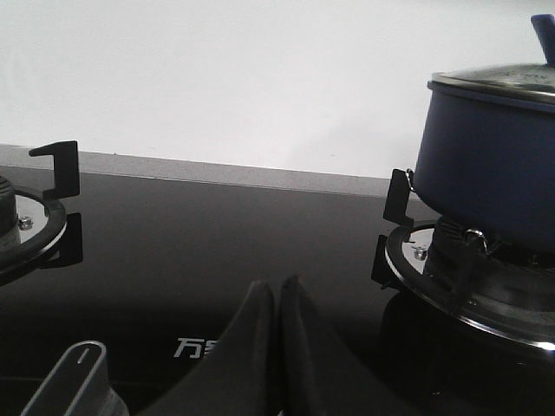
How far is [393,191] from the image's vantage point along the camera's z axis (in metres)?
0.395

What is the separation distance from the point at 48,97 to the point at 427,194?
1.531ft

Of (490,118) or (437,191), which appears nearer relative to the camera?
(490,118)

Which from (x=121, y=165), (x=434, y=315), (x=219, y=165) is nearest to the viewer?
(x=434, y=315)

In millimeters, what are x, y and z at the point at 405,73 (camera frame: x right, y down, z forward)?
(160, -148, 541)

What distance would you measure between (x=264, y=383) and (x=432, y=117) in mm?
277

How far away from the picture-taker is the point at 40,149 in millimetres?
358

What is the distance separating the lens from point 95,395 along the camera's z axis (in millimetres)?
165

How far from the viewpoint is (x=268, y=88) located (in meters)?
0.542

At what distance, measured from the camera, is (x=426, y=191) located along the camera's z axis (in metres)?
0.311

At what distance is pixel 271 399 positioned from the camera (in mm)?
77

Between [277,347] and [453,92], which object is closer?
[277,347]

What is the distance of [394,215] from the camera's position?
1.319 feet

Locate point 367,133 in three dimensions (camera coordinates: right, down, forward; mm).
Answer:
(118, -77, 567)

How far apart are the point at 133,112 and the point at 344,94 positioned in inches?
10.64

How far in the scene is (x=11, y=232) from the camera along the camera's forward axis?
1.050 ft

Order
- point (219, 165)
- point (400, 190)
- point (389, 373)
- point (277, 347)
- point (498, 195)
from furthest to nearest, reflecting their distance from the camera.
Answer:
point (219, 165) → point (400, 190) → point (498, 195) → point (389, 373) → point (277, 347)

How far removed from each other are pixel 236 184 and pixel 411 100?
25.1cm

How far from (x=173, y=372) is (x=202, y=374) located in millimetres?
178

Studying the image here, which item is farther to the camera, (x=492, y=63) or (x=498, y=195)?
(x=492, y=63)

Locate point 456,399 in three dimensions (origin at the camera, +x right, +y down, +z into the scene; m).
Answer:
(0.092, 0.107, 0.222)

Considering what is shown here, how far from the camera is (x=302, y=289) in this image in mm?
102

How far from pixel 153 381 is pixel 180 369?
15 mm
